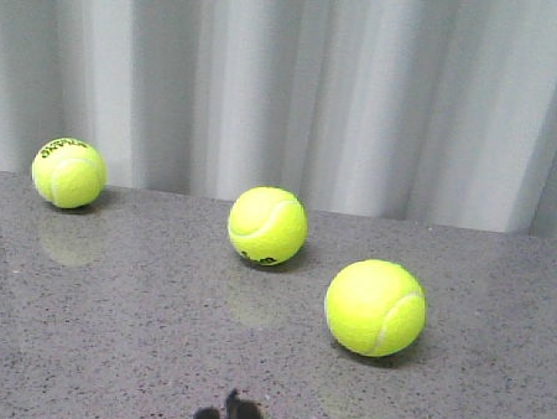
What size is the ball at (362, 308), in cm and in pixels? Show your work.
Actual size ≈ 6.5 cm
Edge pixels: (324, 308), (425, 308)
Size in pixels = 425 − 324 = 101 px
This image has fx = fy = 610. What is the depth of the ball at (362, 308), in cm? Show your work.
Depth = focal length × actual size ÷ size in pixels = 610 × 6.5 ÷ 101 = 39.3 cm
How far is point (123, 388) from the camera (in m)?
0.383
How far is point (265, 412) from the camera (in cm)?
37.2
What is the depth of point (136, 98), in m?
0.608
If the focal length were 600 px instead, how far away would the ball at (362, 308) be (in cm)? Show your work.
Depth = focal length × actual size ÷ size in pixels = 600 × 6.5 ÷ 101 = 38.6 cm
